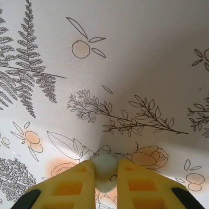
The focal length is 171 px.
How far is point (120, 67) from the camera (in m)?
0.074
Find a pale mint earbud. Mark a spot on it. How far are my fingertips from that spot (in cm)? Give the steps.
Where the fingertips would meet: at (105, 169), depth: about 9.3 cm
Pale mint earbud: at (105, 170), depth: about 8.7 cm
Forward = object depth - fingertip depth = 8.7 - 9.3 = -0.6 cm
Right of the fingertips: about 0.0 cm
Down from the fingertips: about -0.1 cm
Straight-line distance = sqrt(forward^2 + right^2 + down^2) = sqrt((-0.6)^2 + 0.0^2 + (-0.1)^2) = 0.6 cm
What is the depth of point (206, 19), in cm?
5.8
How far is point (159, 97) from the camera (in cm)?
7.5
